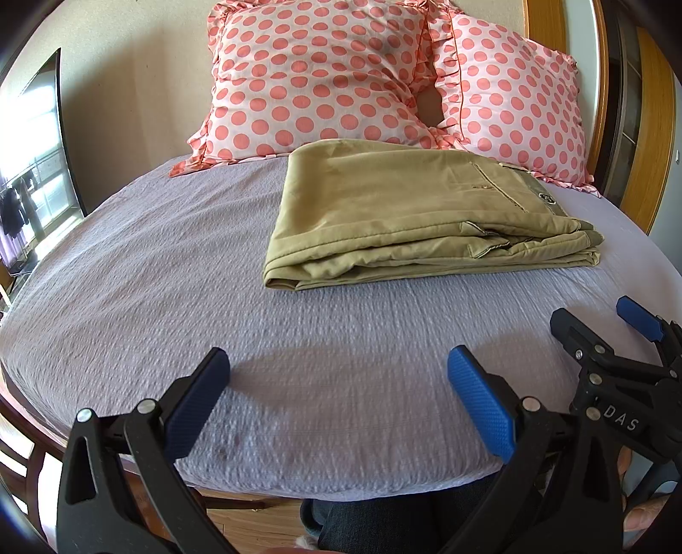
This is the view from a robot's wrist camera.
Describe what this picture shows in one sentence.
A gripper with blue-padded fingers is held in front of a bed with a folded olive-green garment on it and two polka-dot pillows behind.
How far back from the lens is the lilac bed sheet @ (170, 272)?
6.5 inches
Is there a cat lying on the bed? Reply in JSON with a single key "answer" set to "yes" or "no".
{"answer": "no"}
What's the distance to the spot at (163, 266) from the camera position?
6.6 inches
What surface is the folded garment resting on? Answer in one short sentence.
It is resting on a bed covered with a pale lilac-grey sheet.
